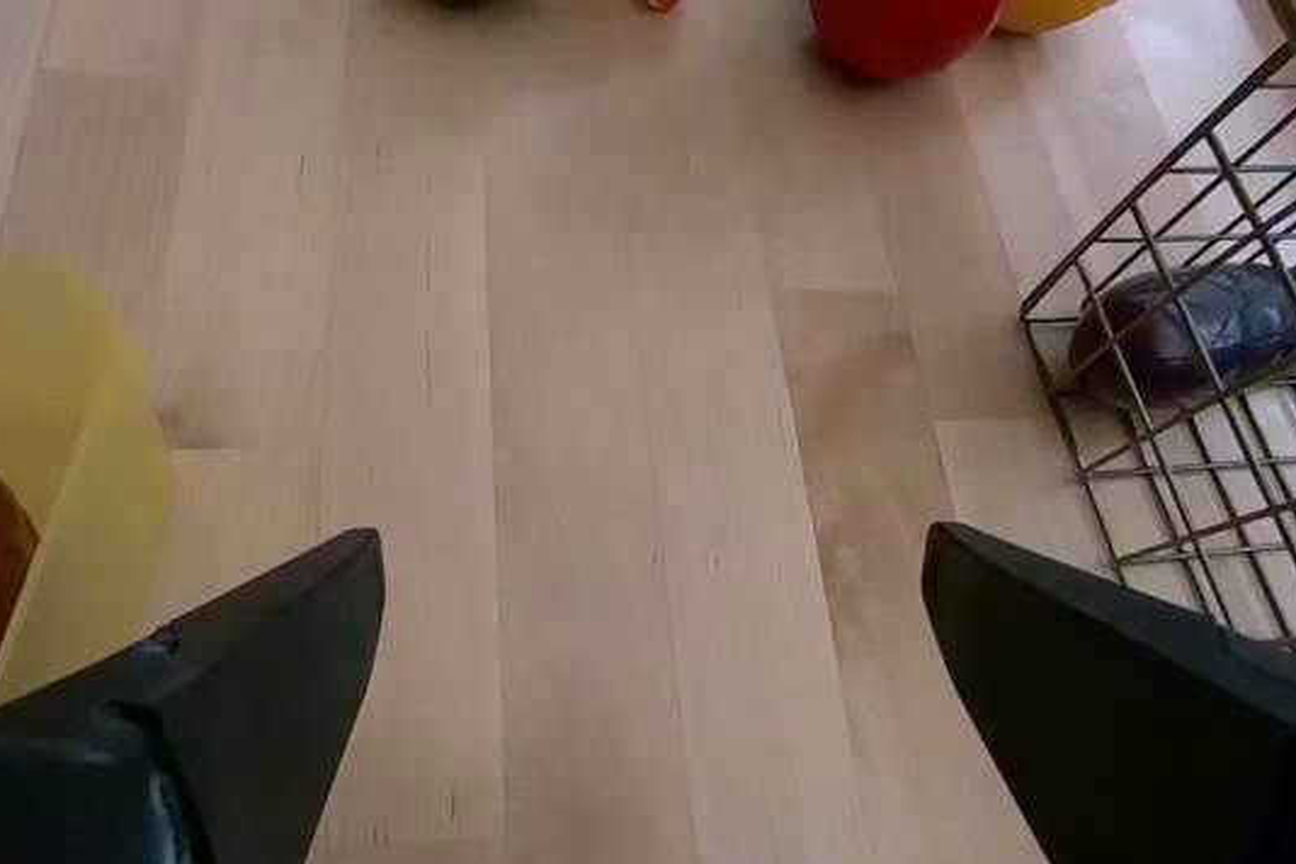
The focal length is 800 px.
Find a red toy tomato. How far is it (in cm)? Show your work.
Position in the image: (891, 37)
Endpoints: (819, 40), (981, 40)
Size in the image = 981 - 819 = 162 px
Physical size ≈ 5.6 cm
Distance = focal length * physical size / size in the image = 800 * 5.6 / 162 = 27.7 cm
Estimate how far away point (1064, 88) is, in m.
0.330
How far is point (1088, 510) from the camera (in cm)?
26.0
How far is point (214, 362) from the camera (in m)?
0.232
